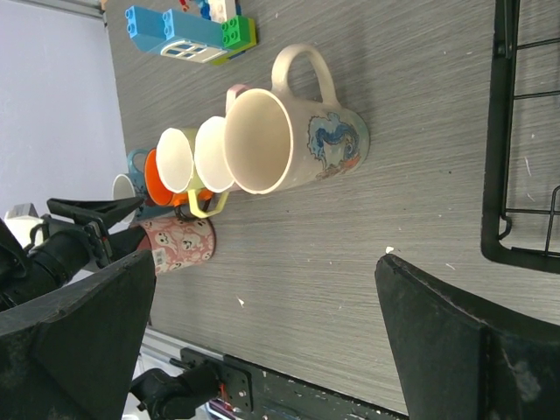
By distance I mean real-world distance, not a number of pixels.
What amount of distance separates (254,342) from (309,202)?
0.847ft

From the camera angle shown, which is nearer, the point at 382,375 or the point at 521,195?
the point at 521,195

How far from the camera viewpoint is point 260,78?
512mm

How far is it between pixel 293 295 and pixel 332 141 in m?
0.249

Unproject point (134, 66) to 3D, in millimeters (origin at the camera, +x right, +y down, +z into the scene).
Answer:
(-286, -280, 734)

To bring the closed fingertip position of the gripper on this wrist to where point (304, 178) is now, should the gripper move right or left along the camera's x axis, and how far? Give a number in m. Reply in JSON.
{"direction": "right", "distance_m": 0.028}

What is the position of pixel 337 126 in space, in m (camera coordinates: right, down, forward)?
(0.054, -0.080, 0.363)

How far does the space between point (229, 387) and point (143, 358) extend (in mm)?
341

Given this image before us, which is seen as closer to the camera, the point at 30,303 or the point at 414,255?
the point at 30,303

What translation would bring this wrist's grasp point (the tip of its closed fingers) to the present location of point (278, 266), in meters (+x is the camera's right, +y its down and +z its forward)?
(0.004, 0.060, 0.385)

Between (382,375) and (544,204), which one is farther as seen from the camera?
(382,375)

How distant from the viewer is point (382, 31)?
38.9cm

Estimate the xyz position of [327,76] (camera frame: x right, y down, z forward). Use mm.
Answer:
(46, -129, 367)

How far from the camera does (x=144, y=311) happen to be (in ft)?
0.439

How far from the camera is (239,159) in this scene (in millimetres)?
372

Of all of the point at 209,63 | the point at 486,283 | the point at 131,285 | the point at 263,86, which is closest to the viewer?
the point at 131,285

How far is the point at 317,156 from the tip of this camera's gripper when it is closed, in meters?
0.206

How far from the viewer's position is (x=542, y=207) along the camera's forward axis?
0.315 metres

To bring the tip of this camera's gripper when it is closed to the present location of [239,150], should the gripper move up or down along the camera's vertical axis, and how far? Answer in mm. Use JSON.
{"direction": "up", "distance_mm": 78}

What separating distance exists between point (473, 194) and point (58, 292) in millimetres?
348

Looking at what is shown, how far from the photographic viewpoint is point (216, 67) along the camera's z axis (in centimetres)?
56.8

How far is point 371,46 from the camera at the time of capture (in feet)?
1.311

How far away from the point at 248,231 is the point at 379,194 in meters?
0.225

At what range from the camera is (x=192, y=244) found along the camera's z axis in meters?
0.594

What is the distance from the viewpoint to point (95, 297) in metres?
0.097

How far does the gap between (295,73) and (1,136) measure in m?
0.601

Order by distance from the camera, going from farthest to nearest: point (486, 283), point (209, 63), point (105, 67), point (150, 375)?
point (105, 67) → point (150, 375) → point (209, 63) → point (486, 283)
